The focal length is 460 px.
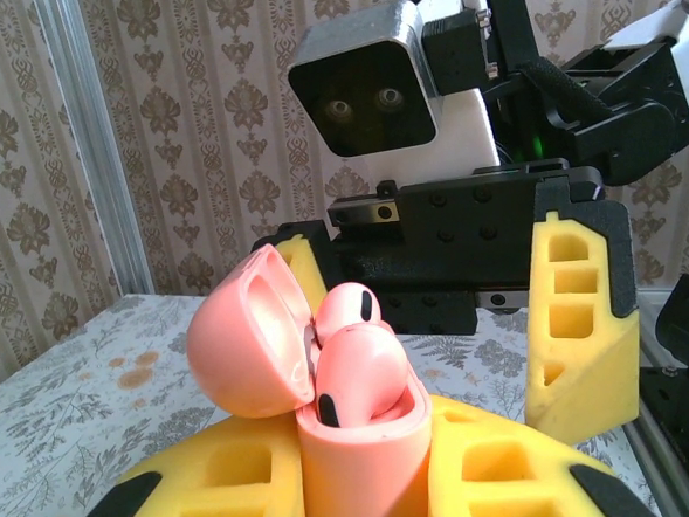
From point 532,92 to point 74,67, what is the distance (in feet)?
2.313

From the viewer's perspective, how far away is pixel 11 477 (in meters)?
0.431

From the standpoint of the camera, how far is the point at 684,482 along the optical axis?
0.350 metres

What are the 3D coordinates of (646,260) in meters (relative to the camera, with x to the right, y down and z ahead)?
(0.430, 0.003, 0.633)

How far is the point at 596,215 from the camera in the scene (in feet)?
0.421

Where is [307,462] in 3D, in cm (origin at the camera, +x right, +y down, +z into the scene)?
(-0.5, 3.0, 6.7)

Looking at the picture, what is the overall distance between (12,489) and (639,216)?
779mm

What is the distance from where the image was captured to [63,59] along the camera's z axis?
0.673 metres

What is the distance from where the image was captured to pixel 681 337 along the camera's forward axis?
0.343m

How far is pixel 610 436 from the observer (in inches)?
15.93

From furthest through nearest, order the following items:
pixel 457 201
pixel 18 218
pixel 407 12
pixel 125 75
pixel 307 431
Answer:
pixel 125 75
pixel 18 218
pixel 457 201
pixel 407 12
pixel 307 431

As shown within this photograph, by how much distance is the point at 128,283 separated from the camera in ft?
2.653

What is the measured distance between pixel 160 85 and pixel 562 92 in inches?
24.94

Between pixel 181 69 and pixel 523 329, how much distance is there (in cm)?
60.4

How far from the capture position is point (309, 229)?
17.8cm

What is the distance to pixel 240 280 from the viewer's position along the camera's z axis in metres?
0.071

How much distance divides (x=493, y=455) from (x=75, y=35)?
81.5cm

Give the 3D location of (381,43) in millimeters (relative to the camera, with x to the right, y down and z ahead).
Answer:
(11, -61, 127)

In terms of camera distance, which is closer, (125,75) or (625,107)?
(625,107)

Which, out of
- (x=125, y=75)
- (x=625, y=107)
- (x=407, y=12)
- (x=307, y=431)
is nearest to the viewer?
(x=307, y=431)

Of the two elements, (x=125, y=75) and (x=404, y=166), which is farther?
(x=125, y=75)

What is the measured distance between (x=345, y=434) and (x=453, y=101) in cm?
12.7

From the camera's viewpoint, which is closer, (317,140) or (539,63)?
(539,63)
